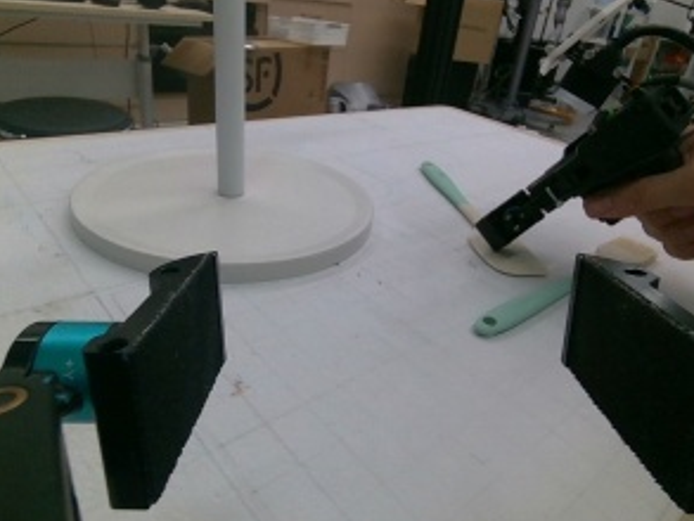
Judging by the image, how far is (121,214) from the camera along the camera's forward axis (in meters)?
0.325

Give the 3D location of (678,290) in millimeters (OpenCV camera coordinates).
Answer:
(228, 20, 351)

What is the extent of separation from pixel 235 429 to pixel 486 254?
223 mm

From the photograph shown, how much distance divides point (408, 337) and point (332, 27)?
6.616ft

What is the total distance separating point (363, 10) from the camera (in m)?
3.123

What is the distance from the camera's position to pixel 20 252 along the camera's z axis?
0.293 meters

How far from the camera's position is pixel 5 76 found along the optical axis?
5.630ft

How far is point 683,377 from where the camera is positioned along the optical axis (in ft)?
0.241

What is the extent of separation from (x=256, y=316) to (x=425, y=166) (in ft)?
0.952

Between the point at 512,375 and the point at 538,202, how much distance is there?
130 mm

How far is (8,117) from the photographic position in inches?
46.43

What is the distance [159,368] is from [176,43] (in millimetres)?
2268

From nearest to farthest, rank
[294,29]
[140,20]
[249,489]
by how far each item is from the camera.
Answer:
[249,489], [140,20], [294,29]

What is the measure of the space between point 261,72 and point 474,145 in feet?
4.848

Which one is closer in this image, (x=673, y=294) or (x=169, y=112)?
(x=673, y=294)

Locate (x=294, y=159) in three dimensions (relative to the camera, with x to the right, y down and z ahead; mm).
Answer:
(-46, -89, 455)

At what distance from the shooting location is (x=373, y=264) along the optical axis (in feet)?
1.085

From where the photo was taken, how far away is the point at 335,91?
280.8 cm

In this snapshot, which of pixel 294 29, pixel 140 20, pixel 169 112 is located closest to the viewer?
pixel 140 20

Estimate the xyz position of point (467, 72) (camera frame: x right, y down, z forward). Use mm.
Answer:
(737, -1149, 3138)

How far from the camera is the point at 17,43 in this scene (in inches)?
79.97

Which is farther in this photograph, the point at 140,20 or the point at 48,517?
the point at 140,20

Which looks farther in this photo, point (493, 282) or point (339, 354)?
point (493, 282)
